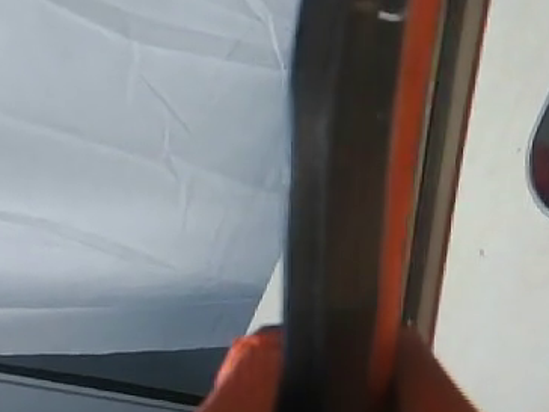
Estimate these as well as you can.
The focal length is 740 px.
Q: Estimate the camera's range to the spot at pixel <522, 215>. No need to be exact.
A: 40cm
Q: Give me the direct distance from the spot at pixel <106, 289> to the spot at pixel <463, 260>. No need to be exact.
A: 37cm
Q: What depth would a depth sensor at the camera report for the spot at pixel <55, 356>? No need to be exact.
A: 96cm
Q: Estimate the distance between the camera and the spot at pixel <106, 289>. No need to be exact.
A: 69cm
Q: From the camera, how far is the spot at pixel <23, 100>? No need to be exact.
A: 60cm
